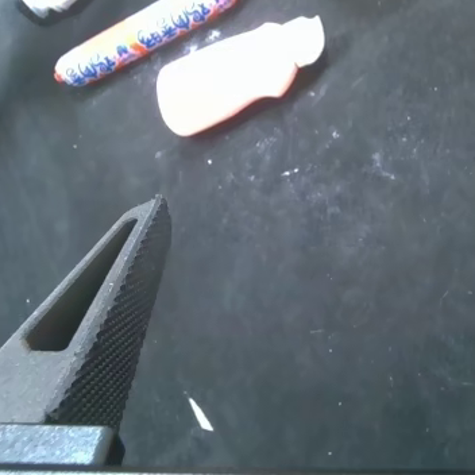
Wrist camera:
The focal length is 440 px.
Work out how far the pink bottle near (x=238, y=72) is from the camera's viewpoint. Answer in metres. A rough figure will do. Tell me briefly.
The z-distance from the camera to the pink bottle near (x=238, y=72) is 0.28 m.
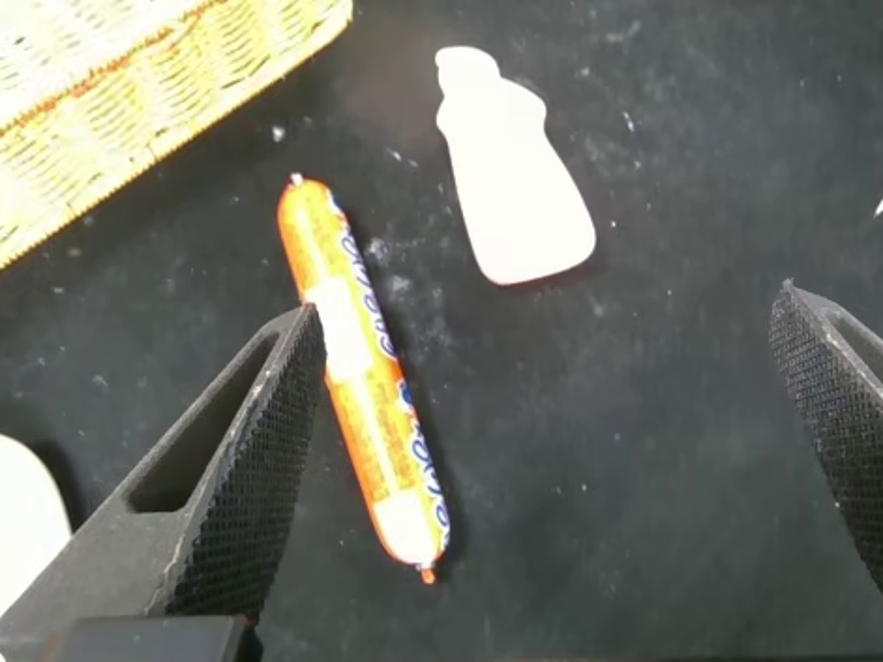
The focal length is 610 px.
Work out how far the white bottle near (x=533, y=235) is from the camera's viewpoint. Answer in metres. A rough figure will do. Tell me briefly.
The z-distance from the camera to the white bottle near (x=533, y=235) is 0.26 m.
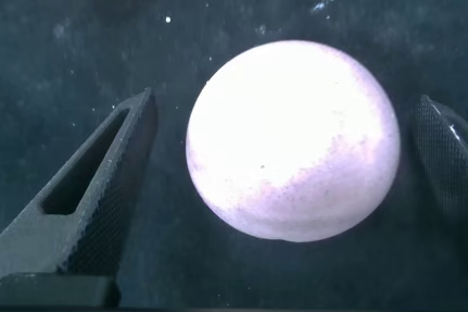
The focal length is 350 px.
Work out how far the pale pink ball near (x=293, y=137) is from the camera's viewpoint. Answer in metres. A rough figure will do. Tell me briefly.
The z-distance from the camera to the pale pink ball near (x=293, y=137) is 0.09 m.
